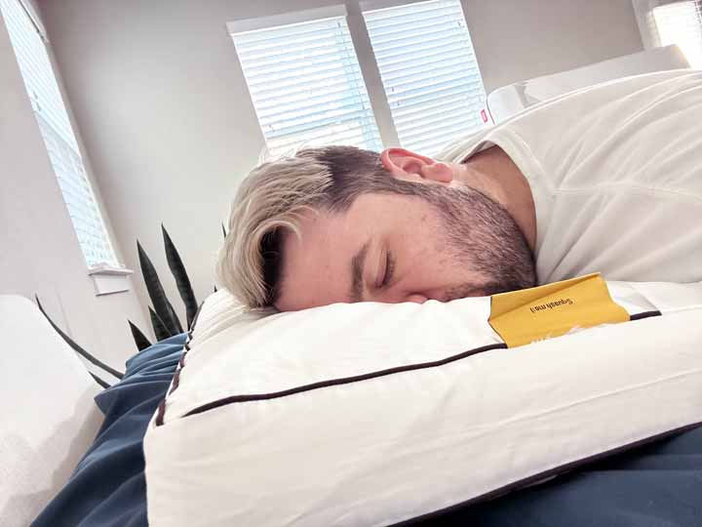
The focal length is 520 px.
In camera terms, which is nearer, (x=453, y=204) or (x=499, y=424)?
(x=499, y=424)

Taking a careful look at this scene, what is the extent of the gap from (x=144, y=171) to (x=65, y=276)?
5.78 feet

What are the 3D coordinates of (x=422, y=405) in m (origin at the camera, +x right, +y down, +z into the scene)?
(0.06, 0.11, 0.41)

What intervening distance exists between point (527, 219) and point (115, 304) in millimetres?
2412

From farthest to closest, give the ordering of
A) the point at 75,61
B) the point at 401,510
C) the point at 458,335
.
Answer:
the point at 75,61 > the point at 458,335 > the point at 401,510

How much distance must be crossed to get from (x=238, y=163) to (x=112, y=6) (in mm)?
1330

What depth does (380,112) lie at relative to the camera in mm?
4102

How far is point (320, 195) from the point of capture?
96 cm

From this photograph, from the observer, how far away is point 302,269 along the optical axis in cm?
89

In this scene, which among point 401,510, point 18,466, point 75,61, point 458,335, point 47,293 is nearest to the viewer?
point 401,510

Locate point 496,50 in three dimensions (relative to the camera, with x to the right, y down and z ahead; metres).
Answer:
(1.21, -1.77, 4.36)

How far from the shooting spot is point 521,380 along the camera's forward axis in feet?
1.42

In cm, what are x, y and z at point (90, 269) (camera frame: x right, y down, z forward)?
(-117, 3, 235)

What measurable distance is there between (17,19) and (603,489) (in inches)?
127

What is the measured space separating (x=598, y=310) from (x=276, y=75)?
12.3 ft

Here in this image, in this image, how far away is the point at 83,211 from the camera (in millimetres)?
2850

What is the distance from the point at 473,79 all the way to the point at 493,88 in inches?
7.6

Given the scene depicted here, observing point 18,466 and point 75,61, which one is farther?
point 75,61

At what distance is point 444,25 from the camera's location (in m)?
4.28

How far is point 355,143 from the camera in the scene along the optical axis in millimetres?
3984

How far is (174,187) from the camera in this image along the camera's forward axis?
142 inches

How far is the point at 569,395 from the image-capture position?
43 centimetres
